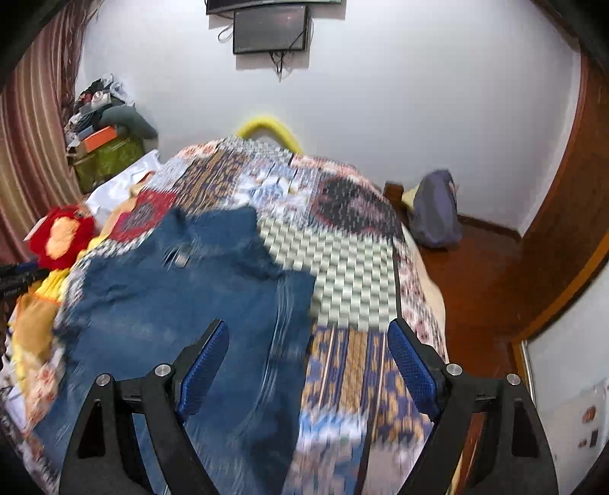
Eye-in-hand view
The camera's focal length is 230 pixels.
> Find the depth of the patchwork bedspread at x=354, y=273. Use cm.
37.9 cm
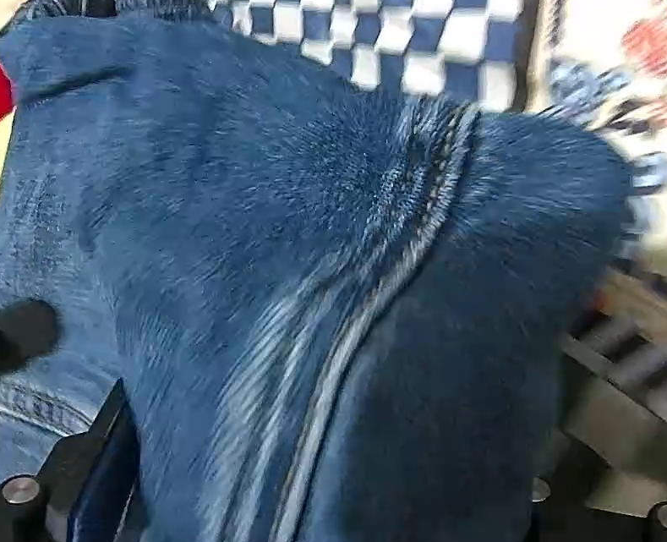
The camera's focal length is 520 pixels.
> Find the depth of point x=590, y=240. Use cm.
7.1 cm
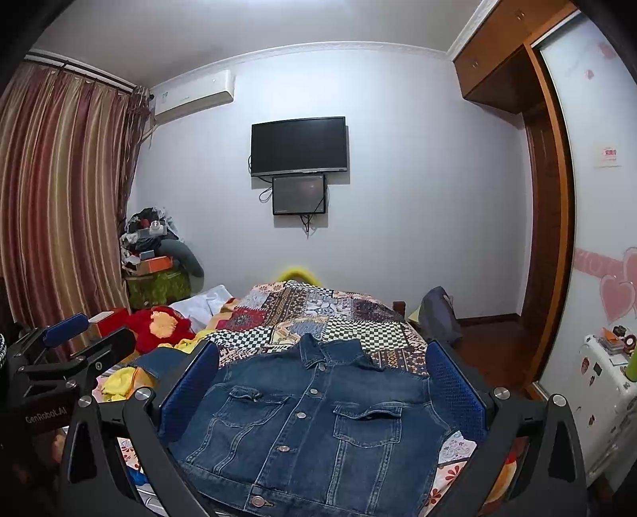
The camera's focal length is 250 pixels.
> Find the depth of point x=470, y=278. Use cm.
178.8 cm
